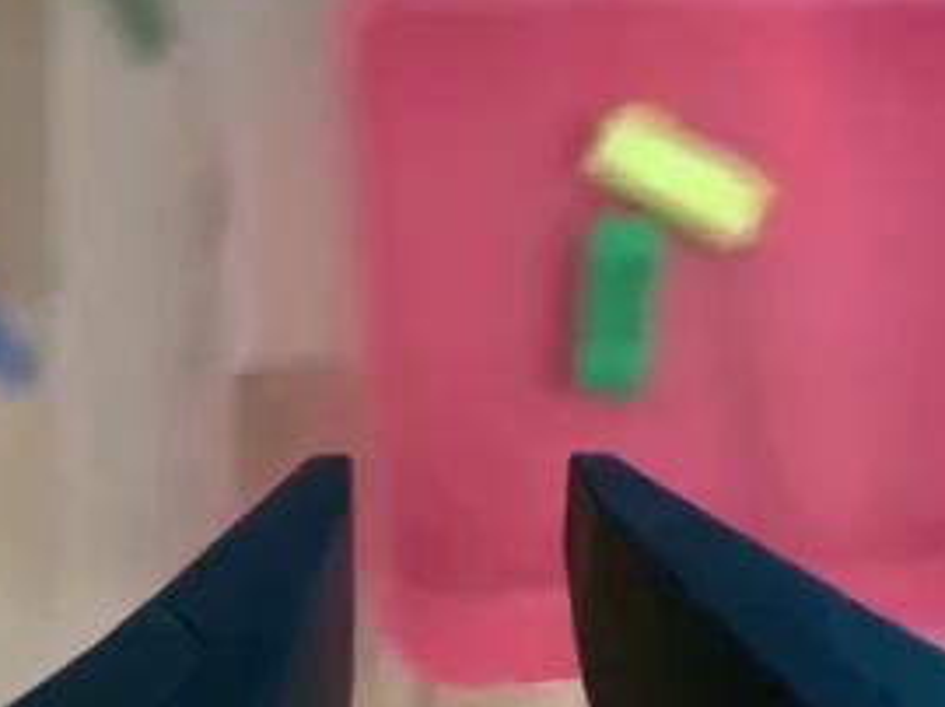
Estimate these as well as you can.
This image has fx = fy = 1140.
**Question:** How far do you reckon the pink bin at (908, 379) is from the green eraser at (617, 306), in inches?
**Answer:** Looks like 3.6 in.

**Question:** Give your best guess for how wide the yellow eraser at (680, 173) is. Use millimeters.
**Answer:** It's about 25 mm across.

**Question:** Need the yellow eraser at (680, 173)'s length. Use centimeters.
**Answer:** I'd put the yellow eraser at (680, 173) at 5.6 cm.

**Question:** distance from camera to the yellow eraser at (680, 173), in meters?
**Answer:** That's 0.318 m.

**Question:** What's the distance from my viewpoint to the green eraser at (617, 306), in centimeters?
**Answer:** 31.1 cm from the camera.

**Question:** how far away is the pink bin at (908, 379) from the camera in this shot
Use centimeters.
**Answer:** 32.8 cm or so.

